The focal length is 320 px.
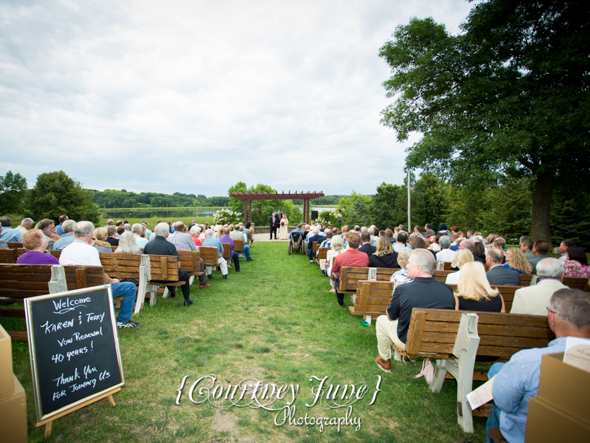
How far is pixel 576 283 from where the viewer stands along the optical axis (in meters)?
5.72

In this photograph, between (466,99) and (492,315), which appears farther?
(466,99)

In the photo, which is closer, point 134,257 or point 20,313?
point 20,313

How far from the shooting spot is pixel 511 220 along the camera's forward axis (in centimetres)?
3150

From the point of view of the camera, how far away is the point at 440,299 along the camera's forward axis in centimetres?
336

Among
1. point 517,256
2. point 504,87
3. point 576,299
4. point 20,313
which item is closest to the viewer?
point 576,299

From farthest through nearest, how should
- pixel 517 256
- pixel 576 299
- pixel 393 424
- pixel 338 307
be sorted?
1. pixel 338 307
2. pixel 517 256
3. pixel 393 424
4. pixel 576 299

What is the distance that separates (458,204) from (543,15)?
32.1 metres

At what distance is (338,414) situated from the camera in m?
3.04

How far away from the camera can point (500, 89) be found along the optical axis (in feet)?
46.2

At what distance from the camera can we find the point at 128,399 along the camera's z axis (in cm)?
306

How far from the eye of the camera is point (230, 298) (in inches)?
275

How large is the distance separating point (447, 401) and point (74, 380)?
11.8 feet

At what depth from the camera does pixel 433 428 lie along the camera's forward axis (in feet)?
9.58

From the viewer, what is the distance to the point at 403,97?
17.8 metres

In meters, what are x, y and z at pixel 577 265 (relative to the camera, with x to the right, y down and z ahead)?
(5.05, 0.80, 5.86)

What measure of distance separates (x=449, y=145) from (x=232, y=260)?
419 inches

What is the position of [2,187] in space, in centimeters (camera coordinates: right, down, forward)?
(-4291, -493, 4463)

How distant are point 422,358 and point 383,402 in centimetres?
135

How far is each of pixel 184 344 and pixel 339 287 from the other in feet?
9.75

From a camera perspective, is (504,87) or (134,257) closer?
(134,257)

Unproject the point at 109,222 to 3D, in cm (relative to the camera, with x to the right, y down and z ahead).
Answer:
(-625, 3, 1038)

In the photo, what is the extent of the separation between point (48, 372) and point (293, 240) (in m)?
13.3
